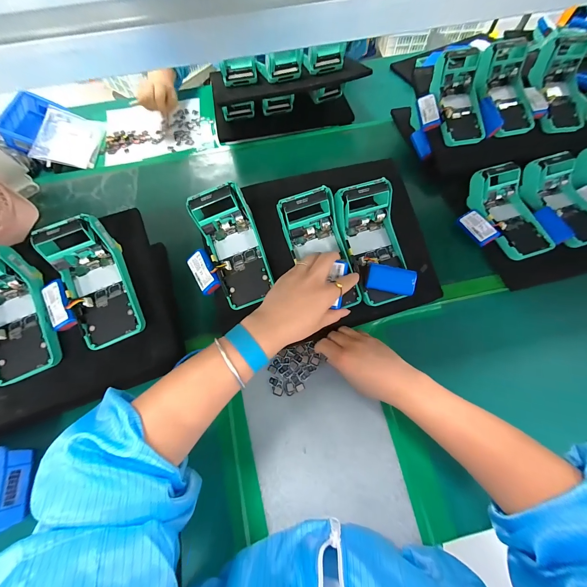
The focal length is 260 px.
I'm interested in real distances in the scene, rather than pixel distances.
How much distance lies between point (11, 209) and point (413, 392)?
0.758 meters

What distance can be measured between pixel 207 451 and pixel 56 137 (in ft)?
2.549

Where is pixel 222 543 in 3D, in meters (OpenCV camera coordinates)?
(-0.085, 0.301, 0.314)

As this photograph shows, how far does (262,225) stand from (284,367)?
9.71 inches

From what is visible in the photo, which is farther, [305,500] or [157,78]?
[157,78]

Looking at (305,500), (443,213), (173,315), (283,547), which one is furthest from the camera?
(443,213)

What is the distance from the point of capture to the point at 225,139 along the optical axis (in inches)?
25.47

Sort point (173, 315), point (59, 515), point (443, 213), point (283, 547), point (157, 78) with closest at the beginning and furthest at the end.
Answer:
point (59, 515)
point (283, 547)
point (173, 315)
point (443, 213)
point (157, 78)

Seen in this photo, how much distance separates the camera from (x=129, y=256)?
15.66 inches

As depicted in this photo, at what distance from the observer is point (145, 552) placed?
0.175 meters

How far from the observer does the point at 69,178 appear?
59.2cm

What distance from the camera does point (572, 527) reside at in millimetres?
197

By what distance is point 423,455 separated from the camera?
356 mm

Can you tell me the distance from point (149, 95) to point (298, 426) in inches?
29.35

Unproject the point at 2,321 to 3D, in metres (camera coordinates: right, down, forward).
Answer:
(-0.395, 0.038, 0.354)

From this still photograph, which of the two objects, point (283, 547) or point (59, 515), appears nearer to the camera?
point (59, 515)

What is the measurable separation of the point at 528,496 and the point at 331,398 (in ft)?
0.717

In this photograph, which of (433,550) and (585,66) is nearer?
(433,550)

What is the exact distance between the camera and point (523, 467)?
0.239 metres

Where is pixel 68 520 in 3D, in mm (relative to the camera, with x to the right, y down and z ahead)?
(-159, 161, 185)

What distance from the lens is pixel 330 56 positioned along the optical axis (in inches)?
22.92

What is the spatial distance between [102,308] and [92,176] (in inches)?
16.20

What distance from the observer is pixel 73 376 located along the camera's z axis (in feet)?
1.149
